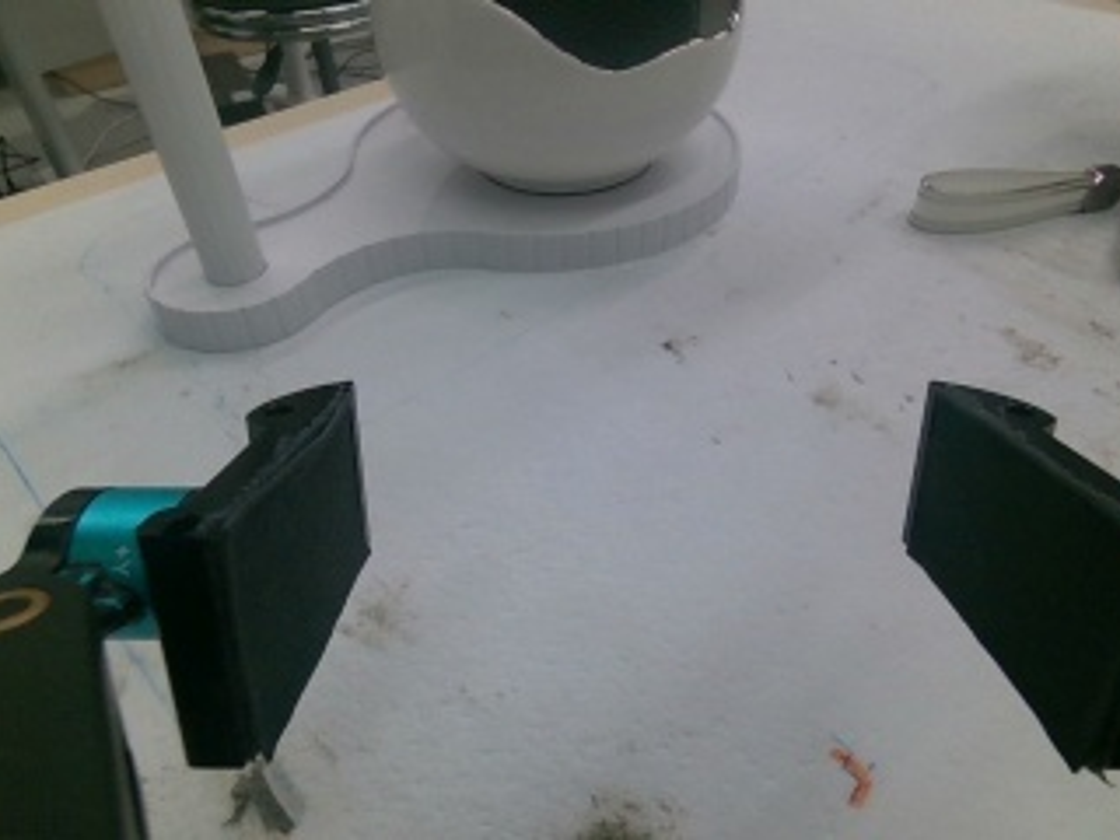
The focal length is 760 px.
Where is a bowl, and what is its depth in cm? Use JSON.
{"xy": [558, 89], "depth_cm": 24.5}
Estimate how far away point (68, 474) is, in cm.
21.1
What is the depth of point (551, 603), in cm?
18.0
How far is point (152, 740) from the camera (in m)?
0.155
